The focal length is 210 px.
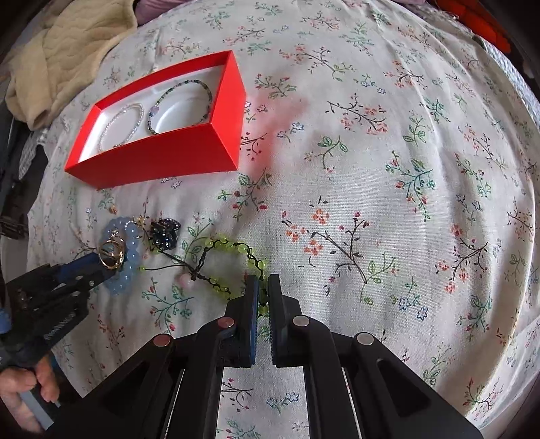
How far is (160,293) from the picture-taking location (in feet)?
0.474

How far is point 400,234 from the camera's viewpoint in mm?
120

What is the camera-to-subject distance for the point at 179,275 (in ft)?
0.481

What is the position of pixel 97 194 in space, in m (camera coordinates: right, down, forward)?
(-0.196, -0.040, 0.183)

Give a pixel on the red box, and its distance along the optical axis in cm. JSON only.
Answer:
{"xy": [158, 158], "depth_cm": 13.5}

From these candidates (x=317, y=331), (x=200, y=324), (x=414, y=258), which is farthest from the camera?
(x=200, y=324)

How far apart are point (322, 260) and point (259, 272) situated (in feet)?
0.135

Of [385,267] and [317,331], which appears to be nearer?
[317,331]

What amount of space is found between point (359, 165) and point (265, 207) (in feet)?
0.243

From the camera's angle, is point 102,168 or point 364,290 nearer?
point 364,290

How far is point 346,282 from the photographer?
0.121 m

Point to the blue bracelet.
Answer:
(132, 251)

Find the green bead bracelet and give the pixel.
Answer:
(233, 248)

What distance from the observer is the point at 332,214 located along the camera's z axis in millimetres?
130

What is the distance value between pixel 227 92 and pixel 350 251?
0.454 ft

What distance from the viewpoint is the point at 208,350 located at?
61mm

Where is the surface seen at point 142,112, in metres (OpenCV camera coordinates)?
(-0.116, -0.109, 0.149)

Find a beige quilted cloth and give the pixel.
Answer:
(68,50)

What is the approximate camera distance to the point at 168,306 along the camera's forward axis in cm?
14.2

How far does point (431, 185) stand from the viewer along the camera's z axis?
121 mm

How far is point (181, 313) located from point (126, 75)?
40.3 cm
